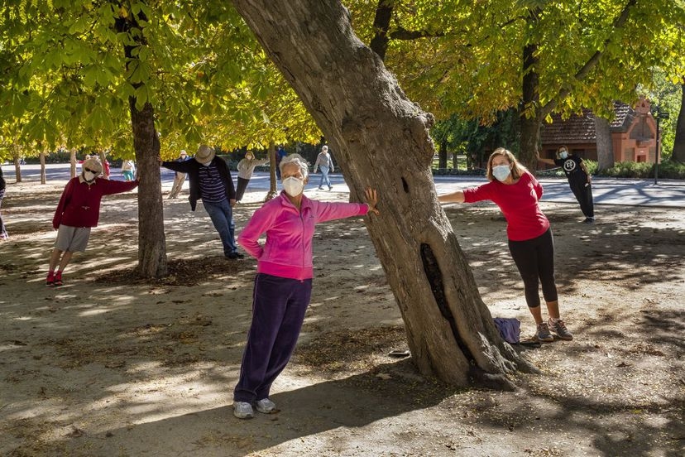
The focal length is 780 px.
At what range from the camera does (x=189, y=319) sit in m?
8.40

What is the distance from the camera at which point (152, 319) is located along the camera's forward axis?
8422 millimetres

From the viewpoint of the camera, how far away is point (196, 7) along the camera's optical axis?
10195 mm

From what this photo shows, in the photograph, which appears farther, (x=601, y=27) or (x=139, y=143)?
(x=601, y=27)

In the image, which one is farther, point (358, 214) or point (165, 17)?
point (165, 17)

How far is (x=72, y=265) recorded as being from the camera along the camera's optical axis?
496 inches

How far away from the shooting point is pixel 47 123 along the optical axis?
8.43 meters

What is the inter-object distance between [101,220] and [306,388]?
15.9m

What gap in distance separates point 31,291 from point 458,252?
260 inches

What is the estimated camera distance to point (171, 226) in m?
18.2

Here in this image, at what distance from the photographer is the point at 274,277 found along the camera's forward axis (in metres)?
5.17

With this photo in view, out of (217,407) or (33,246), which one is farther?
(33,246)

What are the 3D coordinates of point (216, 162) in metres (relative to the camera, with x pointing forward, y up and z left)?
(12.40, 1.05, 2.01)

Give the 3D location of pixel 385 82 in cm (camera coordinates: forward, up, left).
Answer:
(579, 108, -32)

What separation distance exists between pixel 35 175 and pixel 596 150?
35.8 metres

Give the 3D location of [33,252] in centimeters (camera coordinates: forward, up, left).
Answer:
(1434, -45, 569)

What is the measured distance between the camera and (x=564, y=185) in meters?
32.2

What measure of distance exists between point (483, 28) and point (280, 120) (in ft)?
16.8

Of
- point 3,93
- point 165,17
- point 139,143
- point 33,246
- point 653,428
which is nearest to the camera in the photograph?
point 653,428

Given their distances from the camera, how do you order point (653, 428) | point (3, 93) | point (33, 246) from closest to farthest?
point (653, 428) < point (3, 93) < point (33, 246)

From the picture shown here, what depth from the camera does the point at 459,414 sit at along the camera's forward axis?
17.5 feet

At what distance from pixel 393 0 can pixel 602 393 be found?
1172cm

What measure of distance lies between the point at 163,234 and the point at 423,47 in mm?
9578
